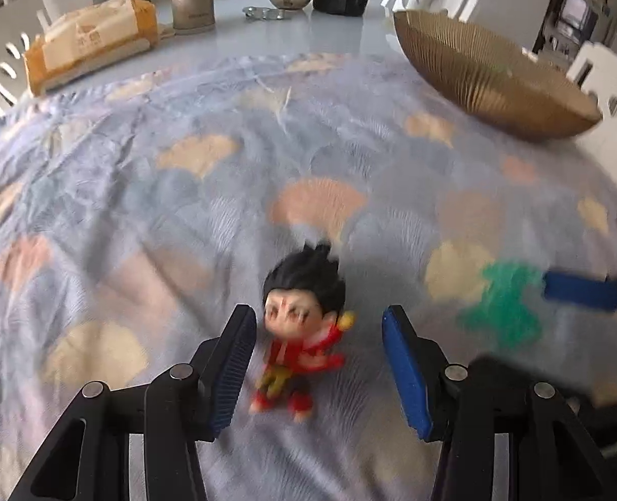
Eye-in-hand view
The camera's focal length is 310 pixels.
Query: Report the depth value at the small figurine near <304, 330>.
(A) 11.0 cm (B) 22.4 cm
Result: (A) 11.0 cm
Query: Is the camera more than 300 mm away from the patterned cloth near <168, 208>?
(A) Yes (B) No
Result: (B) No
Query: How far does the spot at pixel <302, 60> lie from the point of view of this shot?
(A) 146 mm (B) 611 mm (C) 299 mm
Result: (C) 299 mm
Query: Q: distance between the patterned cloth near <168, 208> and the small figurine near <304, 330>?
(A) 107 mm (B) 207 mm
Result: (A) 107 mm
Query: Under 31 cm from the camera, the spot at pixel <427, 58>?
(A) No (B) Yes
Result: (B) Yes
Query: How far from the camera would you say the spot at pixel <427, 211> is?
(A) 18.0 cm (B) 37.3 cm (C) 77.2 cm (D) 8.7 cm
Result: (A) 18.0 cm
